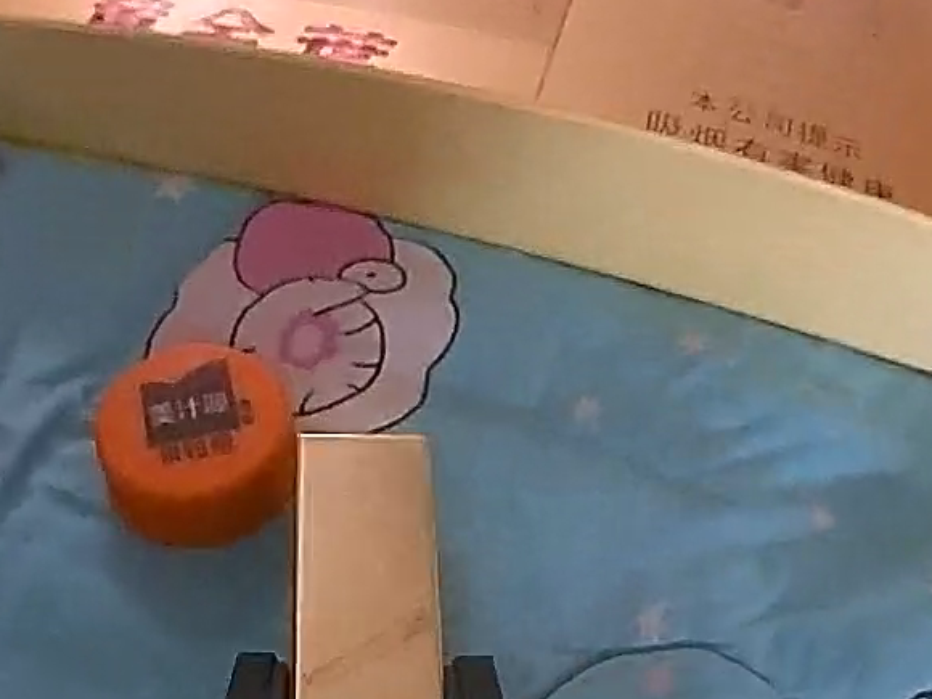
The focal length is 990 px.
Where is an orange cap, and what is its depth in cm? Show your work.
Position in the image: (198, 439)
Edge pixels: (195, 344), (195, 545)
Apparent span = 545 - 344 = 201 px
Physical span ≈ 3.1 cm
Depth = focal length * physical span / apparent span = 990 * 3.1 / 201 = 15.3 cm
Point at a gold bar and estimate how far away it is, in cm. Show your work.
Position in the image: (368, 614)
Edge pixels: (294, 657), (442, 657)
Apparent span = 442 - 294 = 148 px
Physical span ≈ 1.8 cm
Depth = focal length * physical span / apparent span = 990 * 1.8 / 148 = 12.0 cm
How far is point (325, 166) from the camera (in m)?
0.18
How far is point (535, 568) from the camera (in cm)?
14.1
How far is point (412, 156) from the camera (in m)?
0.17
